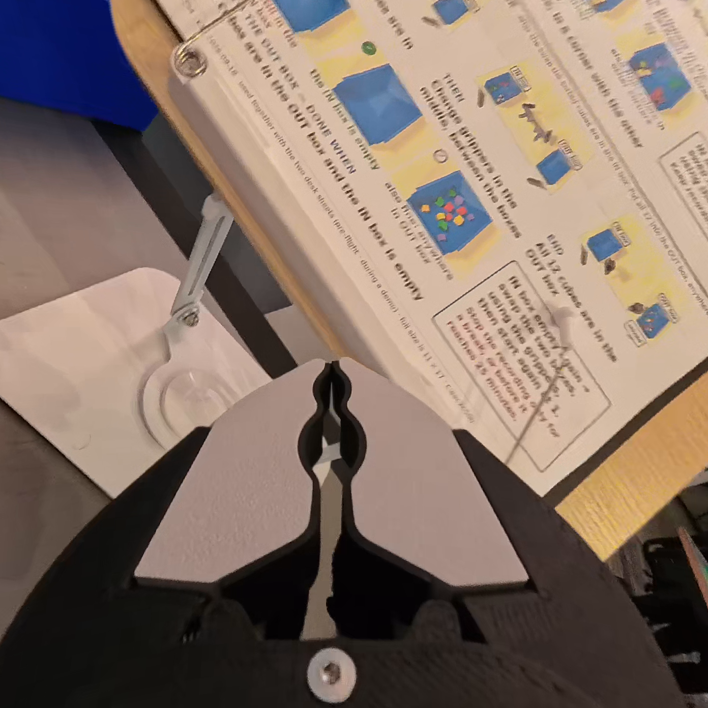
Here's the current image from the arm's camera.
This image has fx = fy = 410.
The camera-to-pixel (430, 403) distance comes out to 6 in.
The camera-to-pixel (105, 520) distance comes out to 3 in.
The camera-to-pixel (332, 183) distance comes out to 7 in.
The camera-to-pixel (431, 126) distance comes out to 8 in.
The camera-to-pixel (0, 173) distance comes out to 11 in.
